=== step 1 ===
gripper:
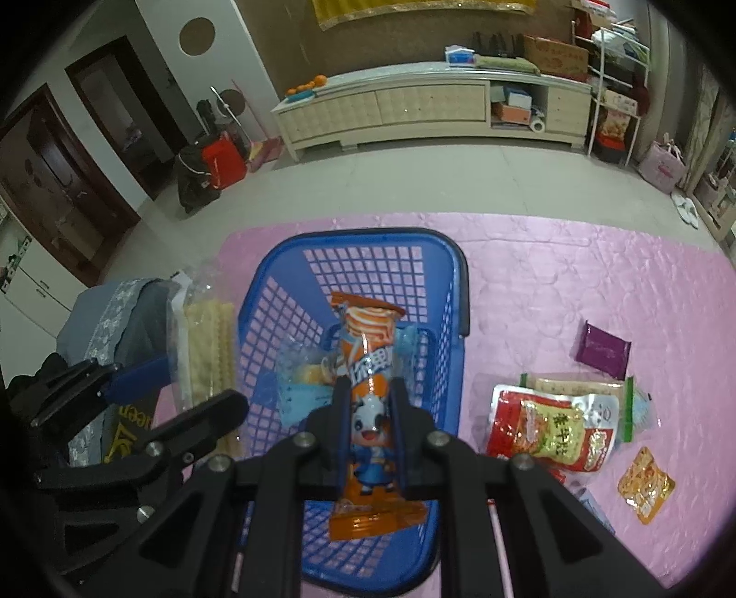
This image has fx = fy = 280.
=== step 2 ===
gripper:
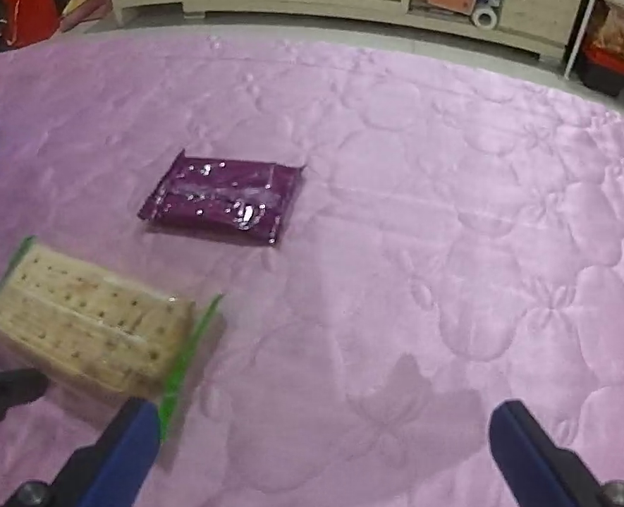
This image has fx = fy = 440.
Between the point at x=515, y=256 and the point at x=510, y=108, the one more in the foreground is the point at x=515, y=256.
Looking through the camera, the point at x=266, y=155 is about 242 millimetres away.
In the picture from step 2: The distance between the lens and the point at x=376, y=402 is 155 millimetres.
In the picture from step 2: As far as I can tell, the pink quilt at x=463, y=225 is 210 millimetres from the camera.
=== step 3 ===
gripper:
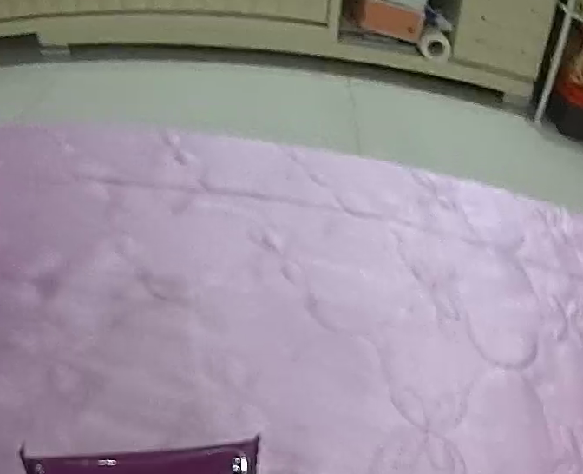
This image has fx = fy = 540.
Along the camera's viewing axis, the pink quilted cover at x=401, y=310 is 217 millimetres out.
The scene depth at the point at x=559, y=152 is 1256 millimetres.
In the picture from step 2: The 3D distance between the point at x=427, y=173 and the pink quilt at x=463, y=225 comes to 41 millimetres.
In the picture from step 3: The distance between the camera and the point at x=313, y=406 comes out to 178 millimetres.
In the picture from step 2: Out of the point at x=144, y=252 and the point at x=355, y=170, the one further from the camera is the point at x=355, y=170.
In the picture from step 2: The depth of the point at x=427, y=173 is 235 millimetres.
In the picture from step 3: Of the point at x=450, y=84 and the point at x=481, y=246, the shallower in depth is the point at x=481, y=246.
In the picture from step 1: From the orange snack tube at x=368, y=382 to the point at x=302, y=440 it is 39 millimetres.
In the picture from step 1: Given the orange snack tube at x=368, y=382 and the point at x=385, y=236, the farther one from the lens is the point at x=385, y=236.
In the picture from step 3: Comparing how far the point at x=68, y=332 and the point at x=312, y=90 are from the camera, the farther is the point at x=312, y=90.
